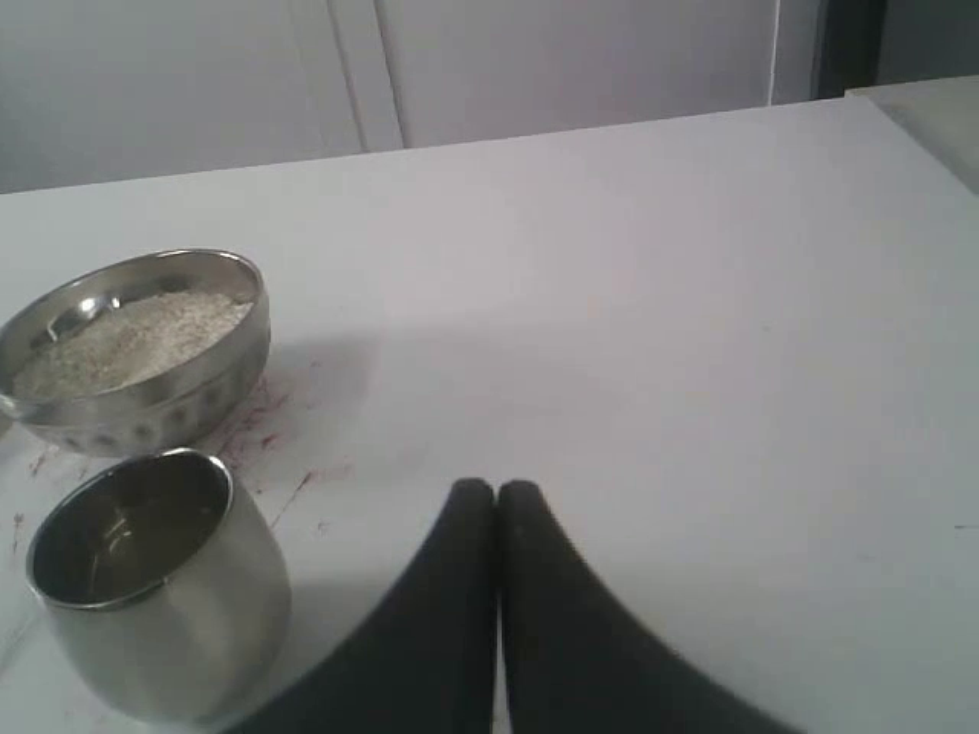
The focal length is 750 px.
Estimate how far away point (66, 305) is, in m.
0.43
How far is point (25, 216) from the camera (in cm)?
72.3
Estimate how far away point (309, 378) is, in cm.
43.6
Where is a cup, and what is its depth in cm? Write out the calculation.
Location: (144, 520)
Edge pixels: (96, 475), (233, 698)
Size in the image = sqrt((233 - 96)**2 + (698 - 475)**2) = 262 px
Actual size ~ 9.1 cm
Distance from the camera = focal length * actual size / size in the image = 750 * 9.1 / 262 = 26.0 cm
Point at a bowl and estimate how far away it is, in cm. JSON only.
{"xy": [172, 409], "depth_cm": 35.4}
